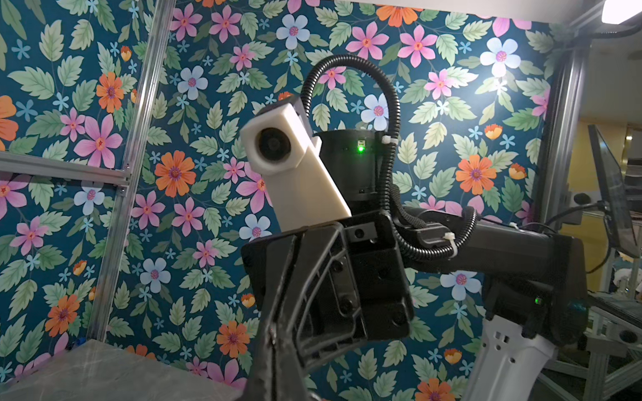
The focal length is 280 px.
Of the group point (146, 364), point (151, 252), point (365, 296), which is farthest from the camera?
point (151, 252)

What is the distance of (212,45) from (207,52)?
0.078 ft

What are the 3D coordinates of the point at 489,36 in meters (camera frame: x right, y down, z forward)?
(0.401, -0.374, 0.741)

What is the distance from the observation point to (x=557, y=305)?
39.2 cm

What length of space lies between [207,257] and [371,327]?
64.2 centimetres

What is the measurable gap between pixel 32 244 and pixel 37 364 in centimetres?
25.0

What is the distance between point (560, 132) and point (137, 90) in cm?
103.0

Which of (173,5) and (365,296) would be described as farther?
(173,5)

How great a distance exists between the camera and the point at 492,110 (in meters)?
0.740

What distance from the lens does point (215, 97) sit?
724 millimetres

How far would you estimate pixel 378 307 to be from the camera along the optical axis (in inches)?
6.81

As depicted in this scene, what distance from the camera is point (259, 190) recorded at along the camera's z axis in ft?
2.368

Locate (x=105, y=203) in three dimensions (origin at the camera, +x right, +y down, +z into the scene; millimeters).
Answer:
(-562, 8, 651)

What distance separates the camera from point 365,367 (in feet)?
2.390

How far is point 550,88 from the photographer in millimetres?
741

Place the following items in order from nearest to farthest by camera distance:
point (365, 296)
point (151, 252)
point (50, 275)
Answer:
point (365, 296)
point (50, 275)
point (151, 252)

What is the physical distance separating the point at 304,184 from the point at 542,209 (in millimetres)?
731

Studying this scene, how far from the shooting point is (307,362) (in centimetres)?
12.8

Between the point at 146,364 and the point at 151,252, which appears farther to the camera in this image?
the point at 151,252

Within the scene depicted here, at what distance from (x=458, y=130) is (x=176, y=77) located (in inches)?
29.64

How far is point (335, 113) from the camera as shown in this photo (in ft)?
2.402

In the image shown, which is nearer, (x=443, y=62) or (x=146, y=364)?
(x=146, y=364)

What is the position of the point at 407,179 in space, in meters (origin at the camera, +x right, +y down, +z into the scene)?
(0.207, -0.048, 0.733)
